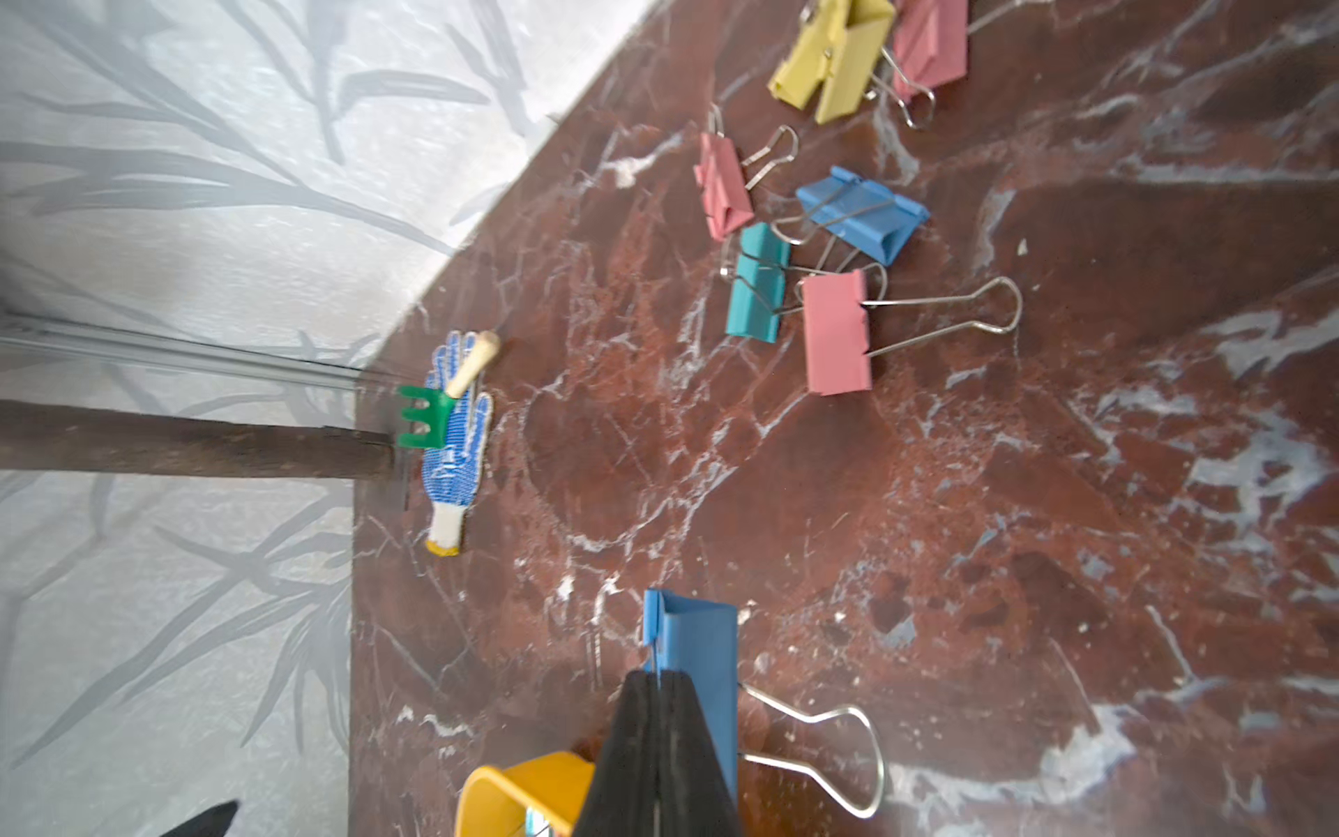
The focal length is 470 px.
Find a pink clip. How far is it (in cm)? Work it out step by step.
Pixel: (834, 294)
Edges: (805, 335), (868, 331)
Apparent size = √((868 - 805)² + (335 - 331)²) = 63 px
True size ≈ 2.7 cm
Depth = focal length · true size / apparent size = 470 · 2.7 / 63 = 20.1 cm
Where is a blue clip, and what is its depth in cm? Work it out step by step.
Pixel: (853, 207)
Edges: (799, 199), (906, 243)
Apparent size = √((906 - 799)² + (243 - 199)²) = 116 px
True size ≈ 5.1 cm
Depth = focal length · true size / apparent size = 470 · 5.1 / 116 = 20.7 cm
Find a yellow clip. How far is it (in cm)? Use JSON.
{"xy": [834, 54], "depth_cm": 20.2}
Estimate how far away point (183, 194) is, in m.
0.477
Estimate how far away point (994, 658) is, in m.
0.175
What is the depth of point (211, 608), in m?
0.656
